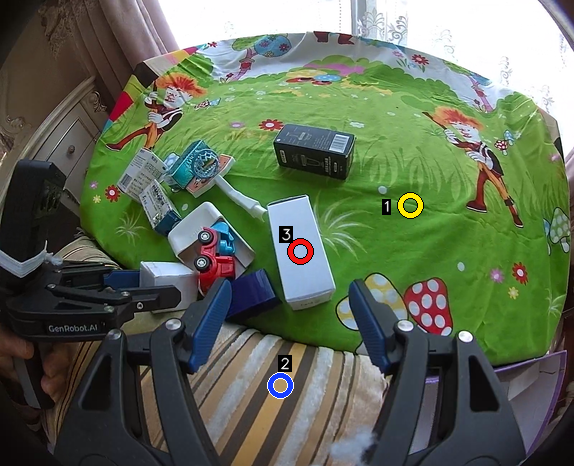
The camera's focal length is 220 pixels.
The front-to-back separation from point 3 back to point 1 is 2.1 inches.
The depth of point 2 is 4.4 inches.
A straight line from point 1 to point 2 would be 8.2 inches long.
